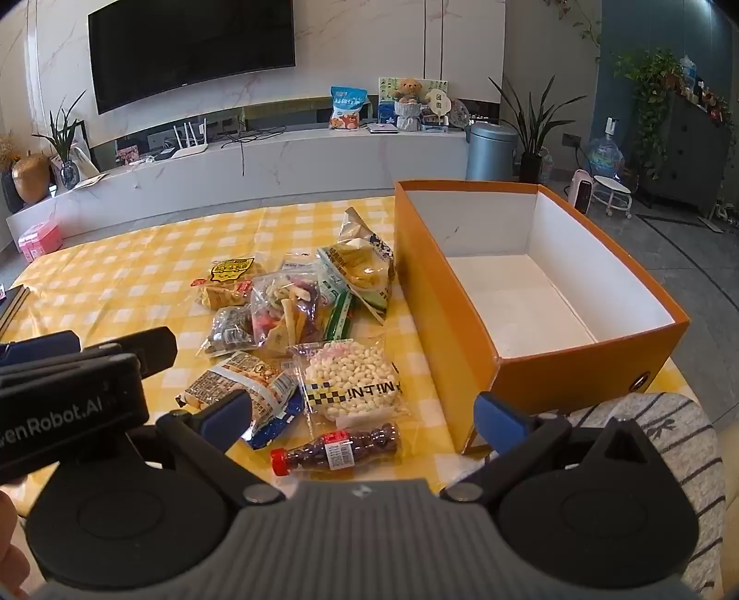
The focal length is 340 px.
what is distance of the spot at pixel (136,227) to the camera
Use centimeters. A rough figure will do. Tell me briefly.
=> Somewhere near 153 centimetres.
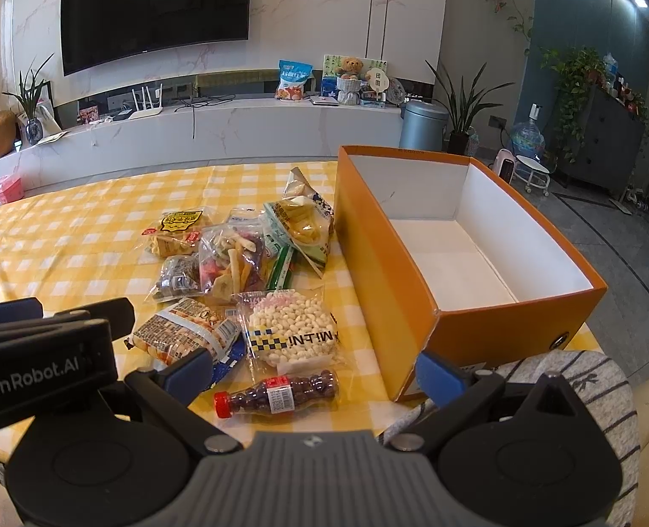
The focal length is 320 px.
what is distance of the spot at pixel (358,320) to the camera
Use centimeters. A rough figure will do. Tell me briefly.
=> Somewhere near 32 centimetres.
